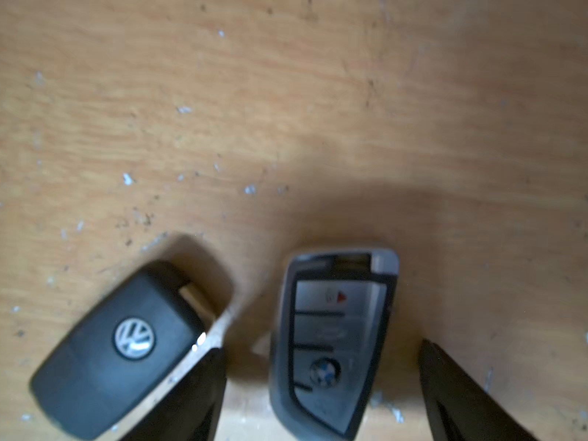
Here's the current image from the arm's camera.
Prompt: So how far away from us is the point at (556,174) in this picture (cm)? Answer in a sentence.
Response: The point at (556,174) lies at roughly 8.3 centimeters from the camera.

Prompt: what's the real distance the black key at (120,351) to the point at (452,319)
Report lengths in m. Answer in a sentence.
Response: The black key at (120,351) and the point at (452,319) sit about 0.118 meters from each other.

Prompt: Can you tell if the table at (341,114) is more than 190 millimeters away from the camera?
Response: No

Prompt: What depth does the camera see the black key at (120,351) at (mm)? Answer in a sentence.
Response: The camera is separated from the black key at (120,351) by 87 millimeters.

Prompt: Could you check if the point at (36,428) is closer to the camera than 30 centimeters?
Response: Yes

